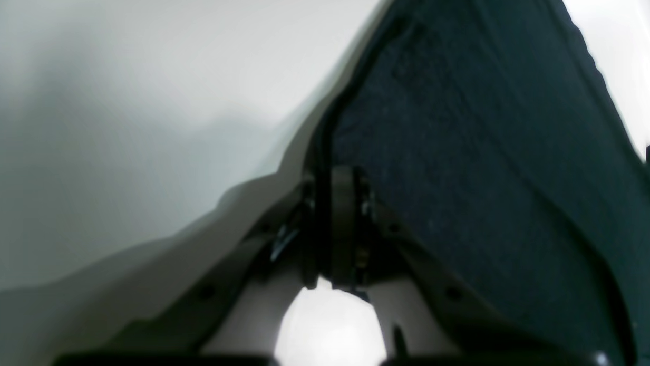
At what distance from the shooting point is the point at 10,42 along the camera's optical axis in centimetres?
9.1

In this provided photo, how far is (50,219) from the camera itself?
9.0 centimetres

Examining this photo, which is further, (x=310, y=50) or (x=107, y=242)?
(x=310, y=50)

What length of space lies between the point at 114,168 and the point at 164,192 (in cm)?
1.7

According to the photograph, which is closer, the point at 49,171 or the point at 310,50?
the point at 49,171

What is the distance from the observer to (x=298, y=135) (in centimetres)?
12.9

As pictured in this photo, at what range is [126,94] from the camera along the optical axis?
0.336ft

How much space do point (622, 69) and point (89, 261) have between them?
0.44 m

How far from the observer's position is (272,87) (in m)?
0.12

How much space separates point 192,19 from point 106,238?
0.09 metres

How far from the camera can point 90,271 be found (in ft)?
0.30

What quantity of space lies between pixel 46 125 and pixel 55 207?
0.03 m

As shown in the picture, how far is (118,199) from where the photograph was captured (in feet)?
0.32

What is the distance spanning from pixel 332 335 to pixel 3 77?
14.9cm

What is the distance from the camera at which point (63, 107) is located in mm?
95

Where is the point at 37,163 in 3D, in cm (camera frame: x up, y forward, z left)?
(0.6, 9.0, 8.9)

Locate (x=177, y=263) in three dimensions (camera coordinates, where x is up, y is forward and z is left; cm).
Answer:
(-2.9, 10.3, 5.3)

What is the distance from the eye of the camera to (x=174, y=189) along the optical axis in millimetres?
105

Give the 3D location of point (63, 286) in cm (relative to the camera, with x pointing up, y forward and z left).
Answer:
(-3.2, 8.9, 8.1)

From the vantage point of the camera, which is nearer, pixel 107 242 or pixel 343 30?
pixel 107 242
